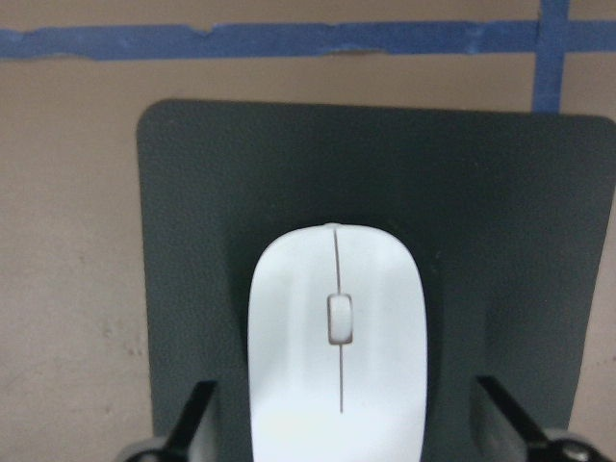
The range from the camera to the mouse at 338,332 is 0.140 m.
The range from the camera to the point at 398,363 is 0.144 m.
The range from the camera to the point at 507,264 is 0.161 m.
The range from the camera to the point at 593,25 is 0.144 m.
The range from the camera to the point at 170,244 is 0.150 m.
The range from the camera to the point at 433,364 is 0.169 m.
